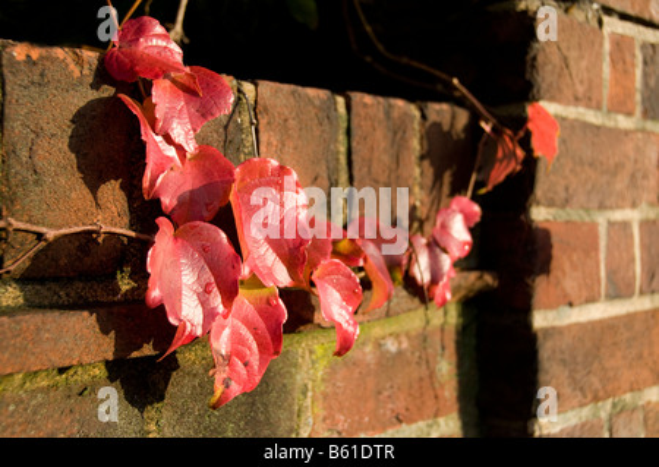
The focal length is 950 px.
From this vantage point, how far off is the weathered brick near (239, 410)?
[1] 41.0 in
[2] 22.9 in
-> [2] 22.9 in
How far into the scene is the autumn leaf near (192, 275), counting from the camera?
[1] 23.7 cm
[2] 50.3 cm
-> [2] 50.3 cm
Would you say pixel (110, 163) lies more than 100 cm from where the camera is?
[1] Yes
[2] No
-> [2] No
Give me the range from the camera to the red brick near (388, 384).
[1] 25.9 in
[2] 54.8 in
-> [1] 25.9 in
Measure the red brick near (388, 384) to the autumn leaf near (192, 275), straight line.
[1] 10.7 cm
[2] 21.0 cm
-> [2] 21.0 cm
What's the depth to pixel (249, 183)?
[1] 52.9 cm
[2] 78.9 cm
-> [1] 52.9 cm
